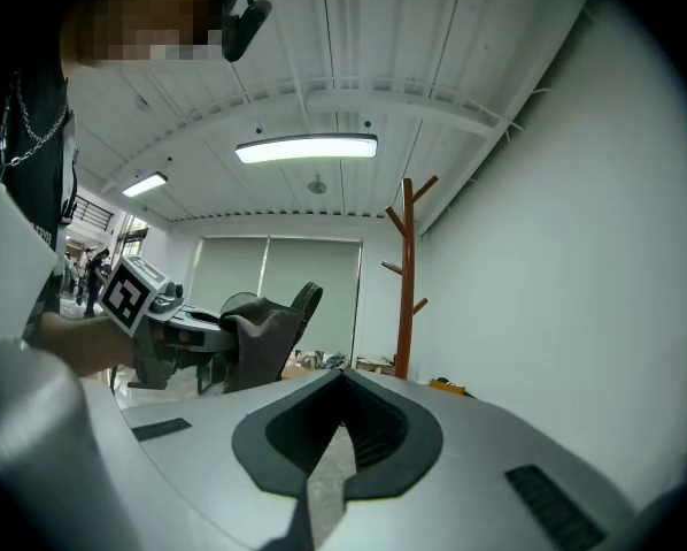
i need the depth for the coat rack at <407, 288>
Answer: around 1.4 ft
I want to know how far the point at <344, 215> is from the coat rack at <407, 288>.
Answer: around 8.4 ft
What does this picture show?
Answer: A wide-angle view of a white-walled room with a branched wooden stand, ceiling lights, and a person at the left with a handheld device next to a dark grey fabric item.
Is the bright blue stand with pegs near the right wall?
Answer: There is a stand with pegs near the right wall, but it is reddish-brown, not blue.
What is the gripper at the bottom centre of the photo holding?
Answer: Nothing that can be seen
